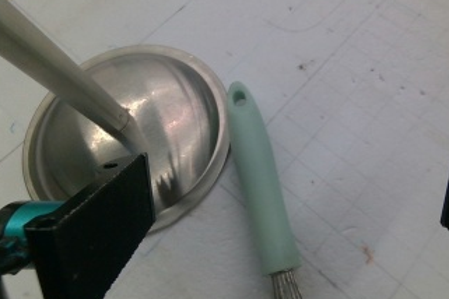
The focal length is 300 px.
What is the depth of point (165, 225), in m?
0.191
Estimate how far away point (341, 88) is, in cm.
22.1
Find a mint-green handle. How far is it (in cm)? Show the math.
Location: (249, 139)
Opposite edges: (240, 181), (276, 172)
Apparent size = √((276 - 240)² + (181 - 172)²) = 37 px
Actual size ≈ 2.2 cm
Depth = focal length · actual size / apparent size = 300 · 2.2 / 37 = 17.8 cm
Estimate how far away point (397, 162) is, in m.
0.199
